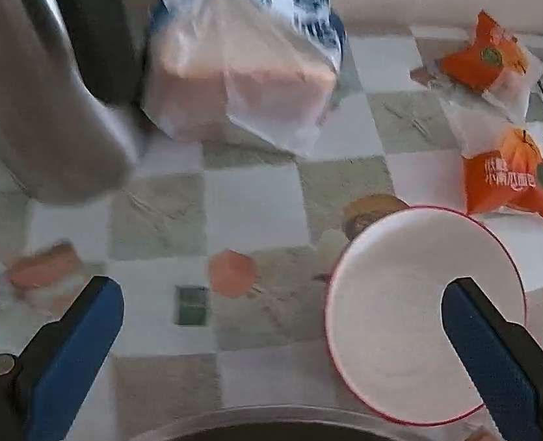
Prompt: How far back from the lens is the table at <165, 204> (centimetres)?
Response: 26.5 centimetres

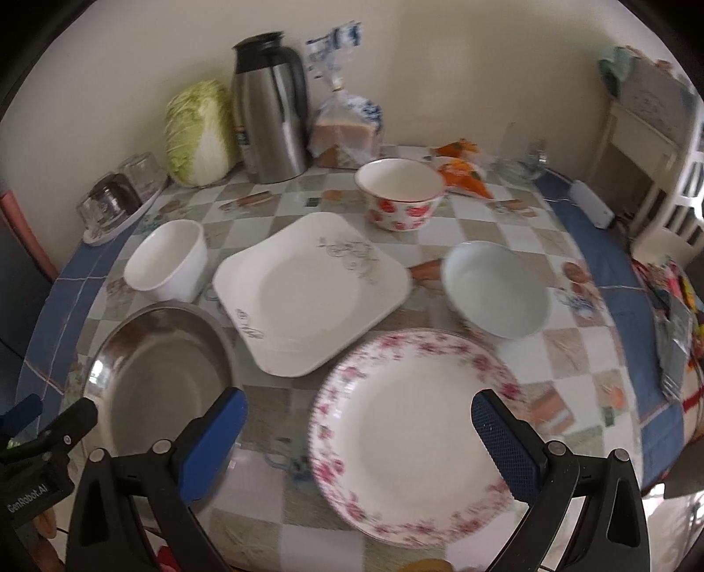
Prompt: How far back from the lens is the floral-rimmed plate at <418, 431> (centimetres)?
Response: 20.4 centimetres

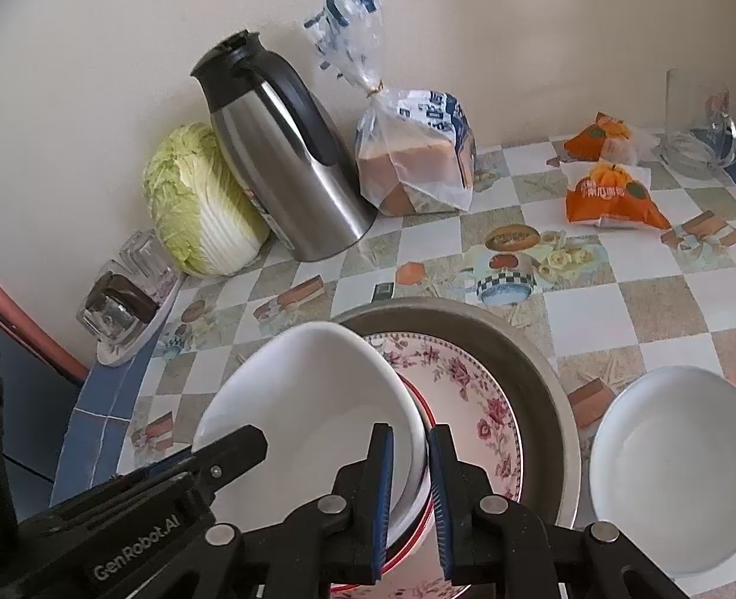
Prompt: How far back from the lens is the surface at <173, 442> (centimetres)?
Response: 34.8 centimetres

